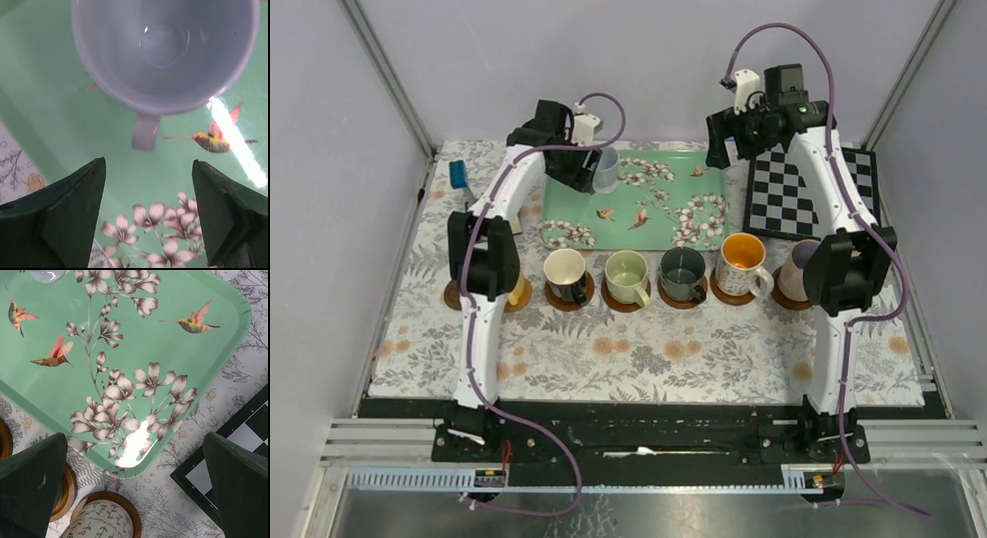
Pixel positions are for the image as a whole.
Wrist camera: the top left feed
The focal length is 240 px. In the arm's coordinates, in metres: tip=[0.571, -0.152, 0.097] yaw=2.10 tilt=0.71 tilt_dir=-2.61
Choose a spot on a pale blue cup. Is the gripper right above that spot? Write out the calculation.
Pale blue cup: at (159, 50)
Going straight down, the gripper lands at: (149, 144)
Offset right in the image ≈ 0.008 m
Offset up in the image ≈ 0.082 m
Image right, in the arm's axes = (cos(yaw), sin(yaw)) = (cos(2.10), sin(2.10)) = (-0.505, 0.863)
Image up, in the arm's axes = (-sin(yaw), cos(yaw)) = (-0.863, -0.505)
Move = offset right · image right + offset up · image up = 0.008 · (-0.505, 0.863) + 0.082 · (-0.863, -0.505) = (-0.075, -0.035) m
New position = tip + move = (0.571, -0.152) + (-0.075, -0.035) = (0.496, -0.187) m
Distance to move = √((-0.075)² + (-0.035)²) = 0.083 m
Lined up (within 0.02 m)? 0.083 ≥ 0.02, so no
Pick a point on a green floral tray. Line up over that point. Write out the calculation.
Green floral tray: at (82, 128)
Going straight down, the gripper lands at: (149, 144)
Offset right in the image ≈ -0.062 m
Offset up in the image ≈ 0.014 m
Image right, in the arm's axes = (cos(yaw), sin(yaw)) = (cos(2.10), sin(2.10)) = (-0.505, 0.863)
Image up, in the arm's axes = (-sin(yaw), cos(yaw)) = (-0.863, -0.505)
Move = offset right · image right + offset up · image up = -0.062 · (-0.505, 0.863) + 0.014 · (-0.863, -0.505) = (0.019, -0.061) m
New position = tip + move = (0.571, -0.152) + (0.019, -0.061) = (0.590, -0.213) m
Distance to move = √(0.019² + (-0.061)²) = 0.064 m
Lined up before moving (within 0.02 m)? 0.064 ≥ 0.02, so no
